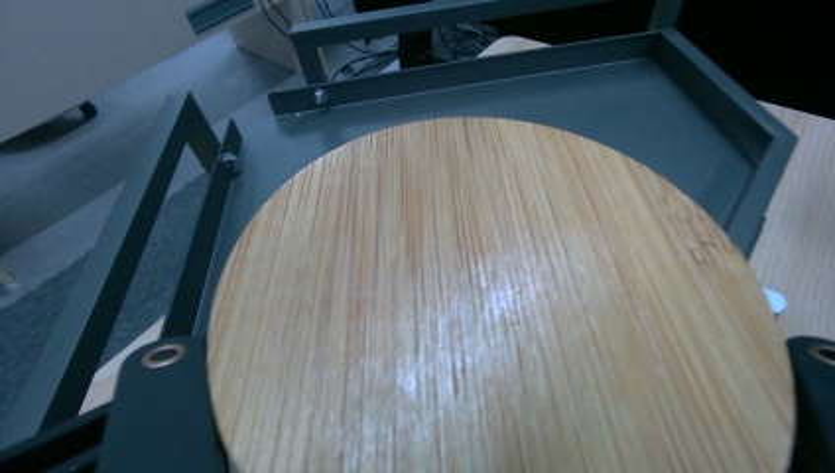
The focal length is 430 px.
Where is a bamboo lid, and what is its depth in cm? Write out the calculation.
Position in the image: (493, 304)
Endpoints: (215, 295), (763, 295)
Size in pixels = 763 - 215 = 548 px
Physical size: about 8.8 cm
Distance from the camera = focal length * physical size / size in pixels = 430 * 8.8 / 548 = 6.9 cm
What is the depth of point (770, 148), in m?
0.196
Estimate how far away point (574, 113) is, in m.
0.261
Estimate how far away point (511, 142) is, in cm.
9.0
